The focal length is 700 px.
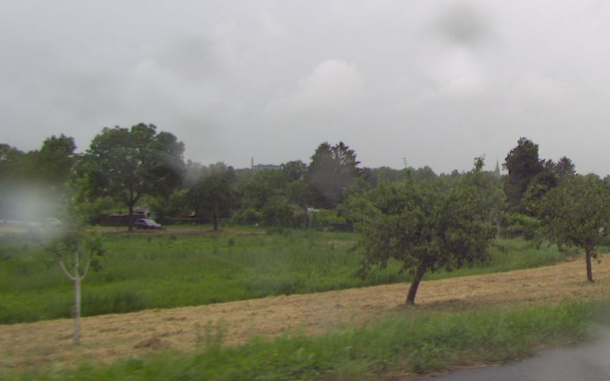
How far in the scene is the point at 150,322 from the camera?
77.2ft

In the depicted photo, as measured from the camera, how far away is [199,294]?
99.9ft

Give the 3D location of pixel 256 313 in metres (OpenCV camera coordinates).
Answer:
(-1.56, 4.05, 24.39)

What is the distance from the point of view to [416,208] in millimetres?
20118

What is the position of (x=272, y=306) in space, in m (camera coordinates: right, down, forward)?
(-1.14, 4.16, 26.37)

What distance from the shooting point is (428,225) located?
67.3ft

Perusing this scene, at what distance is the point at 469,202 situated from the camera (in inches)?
802

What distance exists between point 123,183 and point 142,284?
5541cm

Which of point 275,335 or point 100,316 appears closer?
point 275,335

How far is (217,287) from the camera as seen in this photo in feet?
104

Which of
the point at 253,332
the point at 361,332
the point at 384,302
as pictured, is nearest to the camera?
the point at 361,332

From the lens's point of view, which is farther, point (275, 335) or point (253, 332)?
point (253, 332)

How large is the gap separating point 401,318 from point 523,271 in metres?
20.4

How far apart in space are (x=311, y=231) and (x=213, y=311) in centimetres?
5116

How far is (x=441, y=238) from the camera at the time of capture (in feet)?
64.4

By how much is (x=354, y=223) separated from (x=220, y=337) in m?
6.99

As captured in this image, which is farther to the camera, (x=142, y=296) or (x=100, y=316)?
(x=142, y=296)

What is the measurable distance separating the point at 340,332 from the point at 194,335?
405 cm

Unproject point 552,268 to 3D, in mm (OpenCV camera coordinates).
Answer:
(14092, 4271, 38023)

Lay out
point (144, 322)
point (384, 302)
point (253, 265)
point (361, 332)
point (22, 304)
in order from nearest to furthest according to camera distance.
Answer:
point (361, 332), point (144, 322), point (384, 302), point (22, 304), point (253, 265)

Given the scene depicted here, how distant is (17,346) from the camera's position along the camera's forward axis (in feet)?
59.7

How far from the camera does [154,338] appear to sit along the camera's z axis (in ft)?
61.6

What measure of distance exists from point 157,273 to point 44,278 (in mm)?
5007
